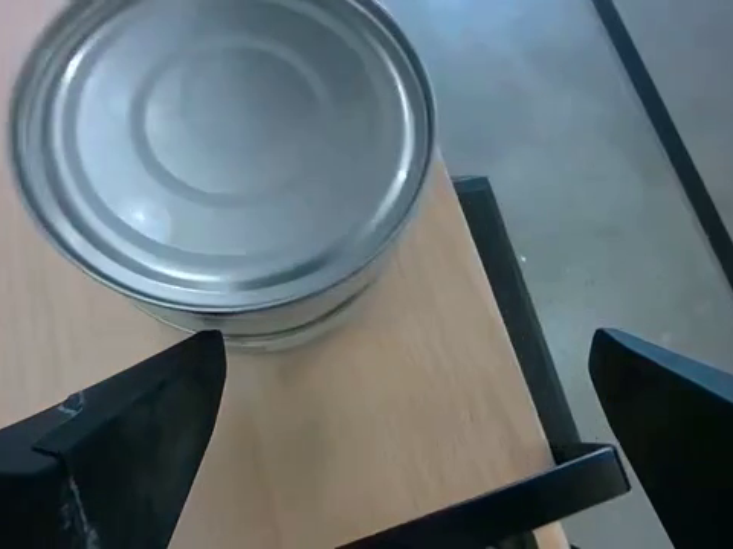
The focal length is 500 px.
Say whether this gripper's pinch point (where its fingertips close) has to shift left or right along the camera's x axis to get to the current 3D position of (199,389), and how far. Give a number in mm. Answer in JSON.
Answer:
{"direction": "left", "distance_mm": 43}

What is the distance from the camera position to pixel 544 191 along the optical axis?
4.231 ft

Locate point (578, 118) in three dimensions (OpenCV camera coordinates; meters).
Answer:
(0.591, -0.438, 1.378)

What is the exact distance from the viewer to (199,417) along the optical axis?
93 mm

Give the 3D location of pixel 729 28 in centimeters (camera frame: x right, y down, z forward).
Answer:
(115.7, -78.7, 155.6)

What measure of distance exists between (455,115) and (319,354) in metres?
1.281

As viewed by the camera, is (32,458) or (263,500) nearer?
(32,458)

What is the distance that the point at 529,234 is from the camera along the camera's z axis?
1.246 m

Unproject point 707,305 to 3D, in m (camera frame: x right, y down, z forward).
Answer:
(0.865, 0.079, 1.240)

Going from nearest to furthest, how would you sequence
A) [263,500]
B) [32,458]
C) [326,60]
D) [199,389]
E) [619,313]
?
[32,458] → [199,389] → [326,60] → [263,500] → [619,313]

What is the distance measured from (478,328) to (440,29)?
145.7 centimetres

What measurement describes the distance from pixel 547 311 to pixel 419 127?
116.1cm

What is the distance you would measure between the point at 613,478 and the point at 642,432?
0.050m

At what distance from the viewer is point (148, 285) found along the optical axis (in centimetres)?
9.9

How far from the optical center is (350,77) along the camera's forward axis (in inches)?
4.44

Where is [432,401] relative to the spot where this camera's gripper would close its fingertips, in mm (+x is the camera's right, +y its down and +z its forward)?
(9, 22, 49)

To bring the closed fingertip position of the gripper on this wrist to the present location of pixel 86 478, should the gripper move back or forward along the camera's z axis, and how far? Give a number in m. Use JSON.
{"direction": "back", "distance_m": 0.047}

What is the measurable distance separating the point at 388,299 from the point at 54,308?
10.9 cm

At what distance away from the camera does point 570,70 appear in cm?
142.9

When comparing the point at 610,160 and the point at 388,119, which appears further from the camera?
the point at 610,160

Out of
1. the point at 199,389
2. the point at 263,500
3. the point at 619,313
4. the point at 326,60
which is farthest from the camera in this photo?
the point at 619,313

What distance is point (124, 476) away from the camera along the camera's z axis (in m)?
0.070

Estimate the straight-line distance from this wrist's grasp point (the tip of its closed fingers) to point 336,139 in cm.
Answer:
5.2

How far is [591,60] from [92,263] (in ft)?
5.433

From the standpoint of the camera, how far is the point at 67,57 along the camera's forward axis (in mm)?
109

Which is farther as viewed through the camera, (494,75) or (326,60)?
(494,75)

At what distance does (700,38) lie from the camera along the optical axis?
1526 mm
